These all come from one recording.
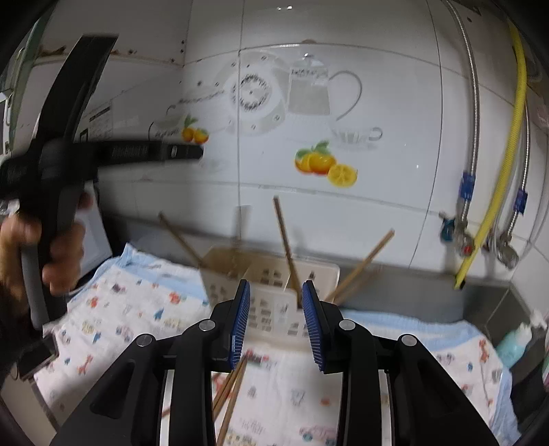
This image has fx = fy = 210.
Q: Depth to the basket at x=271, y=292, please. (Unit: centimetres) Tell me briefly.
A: Somewhere near 25.0 centimetres.
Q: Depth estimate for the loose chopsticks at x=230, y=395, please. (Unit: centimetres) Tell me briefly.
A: Approximately 23.2 centimetres.
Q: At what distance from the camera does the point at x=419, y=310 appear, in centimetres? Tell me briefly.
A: Approximately 33.1 centimetres.
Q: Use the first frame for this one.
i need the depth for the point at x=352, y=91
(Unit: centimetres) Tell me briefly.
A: Around 24.1 centimetres.
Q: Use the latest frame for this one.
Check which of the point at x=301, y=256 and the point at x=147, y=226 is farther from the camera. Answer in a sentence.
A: The point at x=147, y=226 is the farther one.
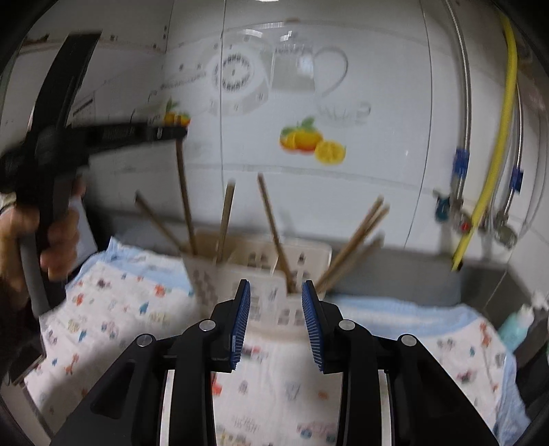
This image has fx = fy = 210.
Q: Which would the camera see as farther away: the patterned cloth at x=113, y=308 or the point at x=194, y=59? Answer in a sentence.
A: That would be the patterned cloth at x=113, y=308.
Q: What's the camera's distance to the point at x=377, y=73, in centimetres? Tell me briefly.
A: About 20.7 centimetres.
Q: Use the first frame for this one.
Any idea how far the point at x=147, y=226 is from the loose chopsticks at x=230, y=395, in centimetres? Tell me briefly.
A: Estimated: 42.0 centimetres.
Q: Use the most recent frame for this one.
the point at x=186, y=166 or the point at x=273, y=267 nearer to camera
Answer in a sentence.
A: The point at x=273, y=267 is closest.
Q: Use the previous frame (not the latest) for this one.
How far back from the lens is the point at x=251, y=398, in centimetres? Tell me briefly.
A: Looks like 22.9 centimetres.
